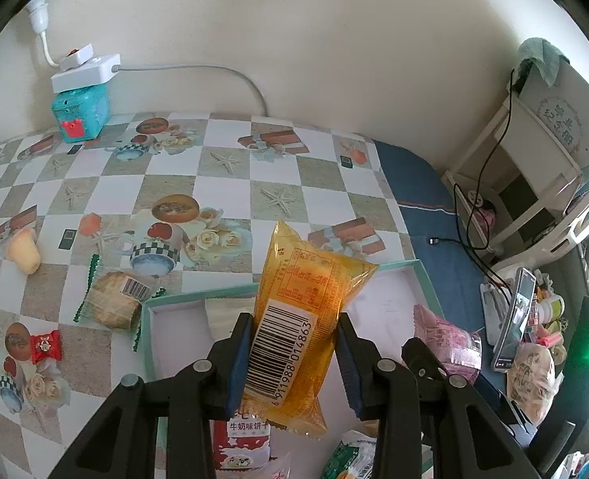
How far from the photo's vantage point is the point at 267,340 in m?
0.100

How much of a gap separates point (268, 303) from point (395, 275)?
0.213 metres

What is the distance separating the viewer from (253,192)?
0.280m

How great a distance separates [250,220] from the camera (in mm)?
258

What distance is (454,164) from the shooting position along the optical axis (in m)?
0.471

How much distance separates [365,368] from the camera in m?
0.074

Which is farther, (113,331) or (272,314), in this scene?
(113,331)

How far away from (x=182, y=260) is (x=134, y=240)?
57 mm

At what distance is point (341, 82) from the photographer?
1.118ft

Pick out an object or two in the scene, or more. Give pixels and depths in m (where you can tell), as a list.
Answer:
- orange-yellow snack packet (308, 285): 0.111 m
- pink packet (448, 337): 0.137 m
- teal toy (79, 100)
- yellow jelly cup (24, 249)
- round wrapped cake (111, 297): 0.155 m
- red candy (45, 344)

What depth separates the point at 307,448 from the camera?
0.151 m

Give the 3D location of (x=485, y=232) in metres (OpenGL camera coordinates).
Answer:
(0.413, 0.024, -0.415)

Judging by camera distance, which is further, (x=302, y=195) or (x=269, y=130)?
(x=269, y=130)

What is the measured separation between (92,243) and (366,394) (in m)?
0.265

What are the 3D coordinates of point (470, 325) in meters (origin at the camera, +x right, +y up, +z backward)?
(0.260, -0.121, -0.278)

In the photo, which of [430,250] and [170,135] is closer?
[170,135]

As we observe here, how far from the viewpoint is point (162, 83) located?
0.282 meters

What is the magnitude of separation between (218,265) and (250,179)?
0.397 feet
